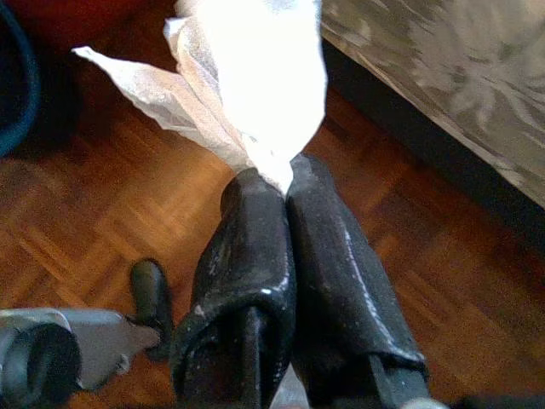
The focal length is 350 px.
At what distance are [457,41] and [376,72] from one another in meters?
0.144

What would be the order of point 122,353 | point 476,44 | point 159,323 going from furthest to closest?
point 159,323, point 122,353, point 476,44

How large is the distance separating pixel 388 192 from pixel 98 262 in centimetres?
59.6

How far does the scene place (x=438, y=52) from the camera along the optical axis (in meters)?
0.381

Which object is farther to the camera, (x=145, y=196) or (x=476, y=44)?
(x=145, y=196)

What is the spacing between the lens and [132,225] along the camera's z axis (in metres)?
0.686

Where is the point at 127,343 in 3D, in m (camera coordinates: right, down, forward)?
(-0.198, 0.195, 0.470)

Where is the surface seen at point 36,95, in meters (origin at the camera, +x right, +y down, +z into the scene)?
(-0.366, -0.167, 0.531)

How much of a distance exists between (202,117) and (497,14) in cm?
34.0

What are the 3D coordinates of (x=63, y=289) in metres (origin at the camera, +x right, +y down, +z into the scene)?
(-0.419, 0.176, 0.688)

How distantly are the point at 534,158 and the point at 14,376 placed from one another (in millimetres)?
608

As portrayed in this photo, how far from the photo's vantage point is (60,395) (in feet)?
1.092

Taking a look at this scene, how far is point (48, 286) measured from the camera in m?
0.689

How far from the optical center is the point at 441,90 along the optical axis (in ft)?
1.419

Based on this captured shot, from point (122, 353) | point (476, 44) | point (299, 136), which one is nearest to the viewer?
point (299, 136)

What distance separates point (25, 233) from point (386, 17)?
0.755m

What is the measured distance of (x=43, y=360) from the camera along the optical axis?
0.316m

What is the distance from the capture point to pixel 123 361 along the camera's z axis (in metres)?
0.461

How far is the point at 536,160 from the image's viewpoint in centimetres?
43.5

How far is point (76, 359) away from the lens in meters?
0.361

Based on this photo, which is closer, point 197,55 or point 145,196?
point 197,55

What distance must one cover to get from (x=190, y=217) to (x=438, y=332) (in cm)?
54.0

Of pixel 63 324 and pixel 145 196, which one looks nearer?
pixel 63 324
